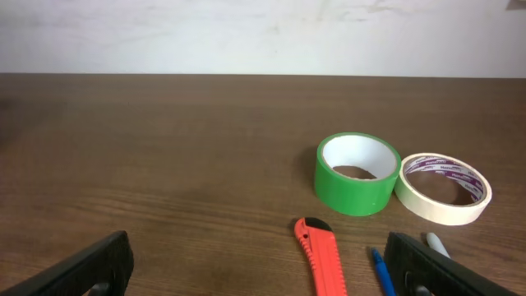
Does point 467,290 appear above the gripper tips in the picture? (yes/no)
No
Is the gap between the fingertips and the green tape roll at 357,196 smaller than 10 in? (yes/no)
Yes
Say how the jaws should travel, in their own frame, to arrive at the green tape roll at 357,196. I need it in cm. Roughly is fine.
10 to the right, 9 down, 16 forward
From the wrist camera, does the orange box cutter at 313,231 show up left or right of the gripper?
right
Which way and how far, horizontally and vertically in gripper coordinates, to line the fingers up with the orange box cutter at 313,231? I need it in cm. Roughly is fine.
5 to the right, 11 down
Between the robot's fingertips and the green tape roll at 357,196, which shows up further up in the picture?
The green tape roll at 357,196
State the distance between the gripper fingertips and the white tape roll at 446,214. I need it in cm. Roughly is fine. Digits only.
26
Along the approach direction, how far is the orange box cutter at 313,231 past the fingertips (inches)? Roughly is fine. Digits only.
5
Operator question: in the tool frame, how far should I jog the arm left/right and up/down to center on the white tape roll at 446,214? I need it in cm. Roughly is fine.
19 to the right, 10 down
